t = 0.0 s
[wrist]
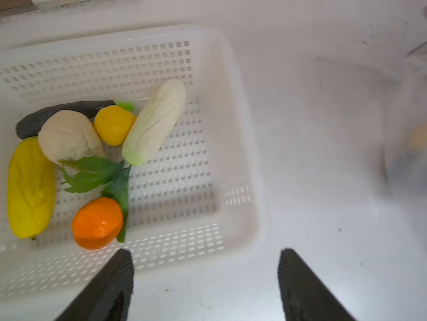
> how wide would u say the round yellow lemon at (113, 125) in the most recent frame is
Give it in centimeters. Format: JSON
{"estimate_cm": 4.8}
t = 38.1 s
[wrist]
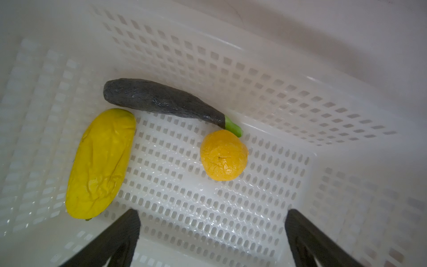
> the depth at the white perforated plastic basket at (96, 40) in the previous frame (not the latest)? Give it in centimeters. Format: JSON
{"estimate_cm": 27.6}
